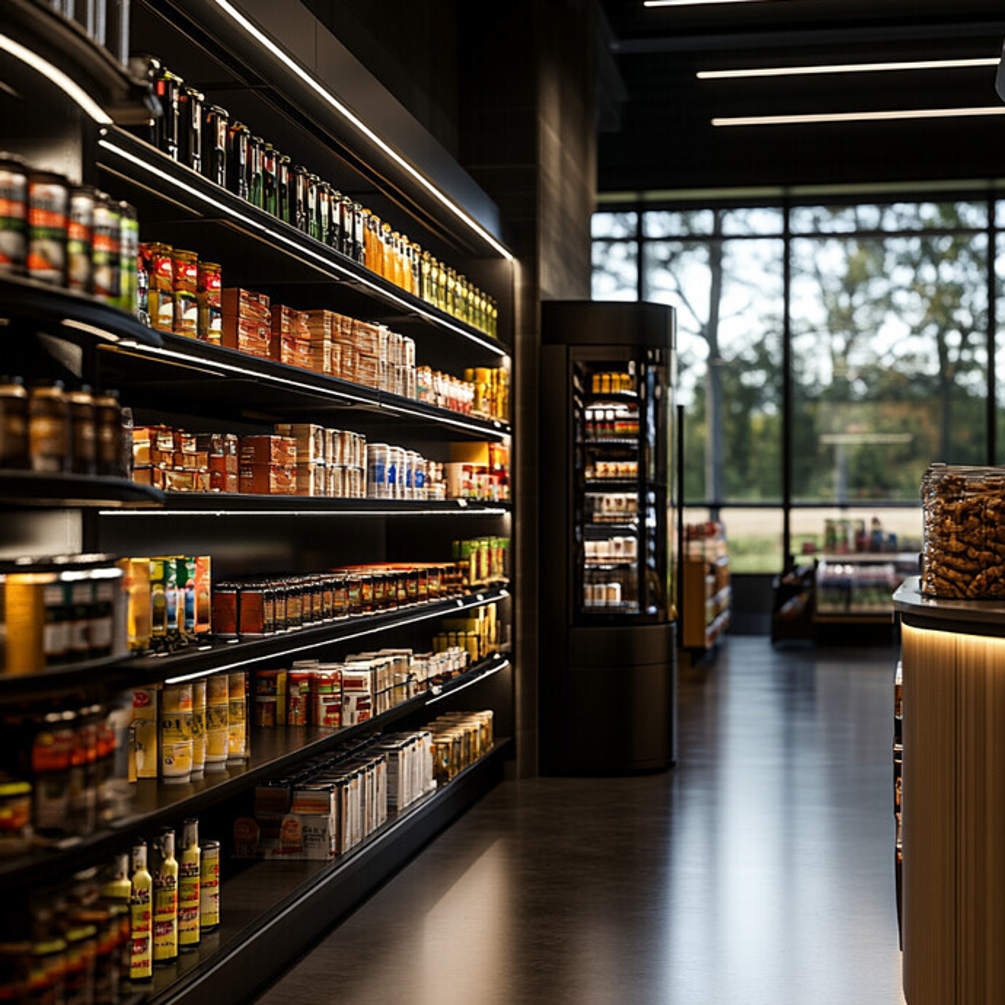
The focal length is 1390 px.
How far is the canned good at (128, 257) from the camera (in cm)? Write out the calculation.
Endpoints: (128, 203), (128, 312)
Actual size ≈ 23.6 cm
Size in the image = 312 − 203 = 109 px
Distance = focal length × actual size / size in the image = 1390 × 23.6 / 109 = 301.0 cm
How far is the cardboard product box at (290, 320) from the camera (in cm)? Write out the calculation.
Endpoints: (271, 322), (308, 322)
Actual size ≈ 12.4 cm
Size in the image = 308 − 271 = 37 px
Distance = focal length × actual size / size in the image = 1390 × 12.4 / 37 = 465.8 cm
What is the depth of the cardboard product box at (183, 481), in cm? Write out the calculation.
Endpoints: (163, 479), (210, 480)
Actual size ≈ 13.5 cm
Size in the image = √((210 − 163)² + (480 − 479)²) = 47 px
Distance = focal length × actual size / size in the image = 1390 × 13.5 / 47 = 399.3 cm
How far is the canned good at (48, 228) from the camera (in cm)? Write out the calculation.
Endpoints: (49, 173), (46, 282)
Actual size ≈ 21.1 cm
Size in the image = √((49 − 46)² + (282 − 173)²) = 109 px
Distance = focal length × actual size / size in the image = 1390 × 21.1 / 109 = 269.1 cm
